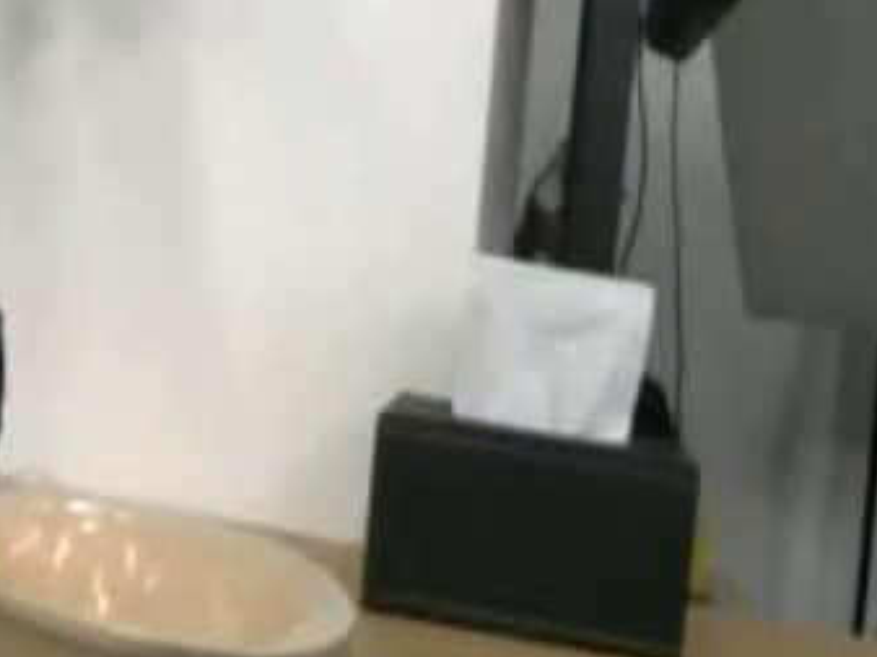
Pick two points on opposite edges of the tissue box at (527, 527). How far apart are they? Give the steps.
Actual span: about 19.8 cm
Edge pixels: (372, 499), (691, 558)
Apparent span = sqrt((691 - 372)^2 + (558 - 499)^2) = 324 px
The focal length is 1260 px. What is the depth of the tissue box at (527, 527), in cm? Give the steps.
Distance from the camera = focal length * actual span / apparent span = 1260 * 19.8 / 324 = 77.0 cm
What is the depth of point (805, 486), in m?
3.08
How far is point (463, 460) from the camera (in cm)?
78.1
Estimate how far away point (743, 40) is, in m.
2.10
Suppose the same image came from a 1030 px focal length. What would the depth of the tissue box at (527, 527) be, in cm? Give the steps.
Distance from the camera = focal length * actual span / apparent span = 1030 * 19.8 / 324 = 62.9 cm
